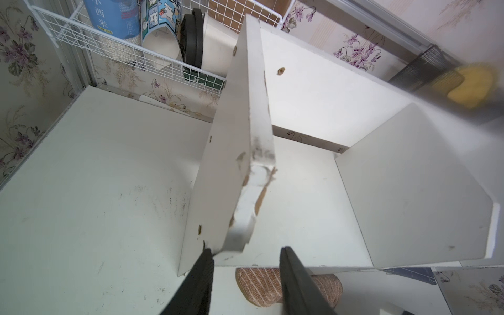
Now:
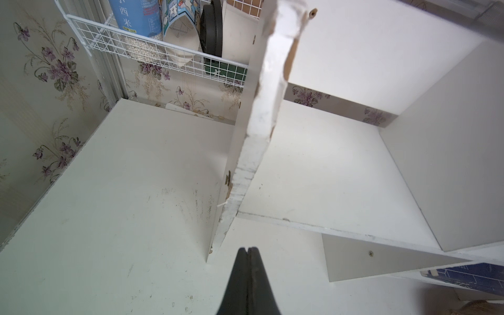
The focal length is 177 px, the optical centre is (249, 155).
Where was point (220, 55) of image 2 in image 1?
[200, 66]
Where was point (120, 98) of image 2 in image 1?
[87, 86]
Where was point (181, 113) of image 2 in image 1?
[156, 107]
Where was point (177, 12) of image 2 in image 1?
[158, 22]
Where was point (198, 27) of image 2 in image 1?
[179, 35]
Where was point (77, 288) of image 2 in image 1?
[43, 287]
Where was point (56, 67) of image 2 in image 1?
[10, 48]
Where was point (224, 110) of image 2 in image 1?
[201, 107]
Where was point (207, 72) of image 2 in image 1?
[186, 79]
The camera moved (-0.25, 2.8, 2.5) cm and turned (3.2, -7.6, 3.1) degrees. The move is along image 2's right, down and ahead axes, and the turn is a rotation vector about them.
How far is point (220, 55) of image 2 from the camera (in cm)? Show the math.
Match in image 1: (200, 66)
Lens distortion: small, but non-square pixels can throw off triangulation
Depth by eye ~ 25.1 cm
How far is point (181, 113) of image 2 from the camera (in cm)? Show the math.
Match in image 1: (156, 107)
Lens distortion: small
Without the rotation = (156, 107) rotated by (-3.2, 7.6, -3.1) degrees = (183, 124)
Parallax in y = 124 - 113 = 11 px
Pixels from centre = 124 - 155 = -31 px
Depth = (focal length * move down - pixels from centre * move ahead) / parallax = (177 * 2.8 - (-31) * 2.5) / 11 = (495.6 - (-77.5)) / 11 = 573.1 / 11 = 52.1 cm
